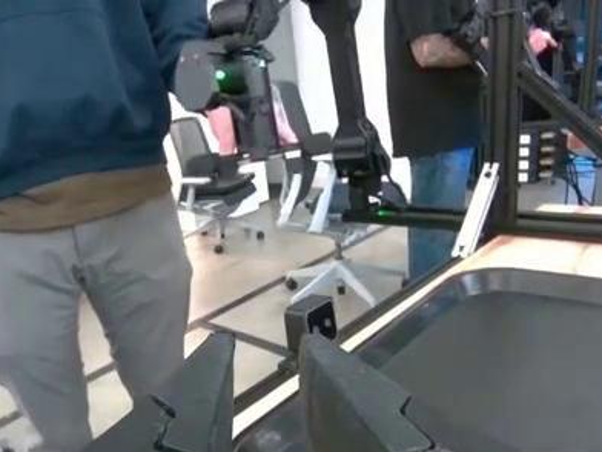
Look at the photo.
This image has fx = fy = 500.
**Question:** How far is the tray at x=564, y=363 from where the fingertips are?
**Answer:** From the end effector fingertips to the tray it is 0.401 m.

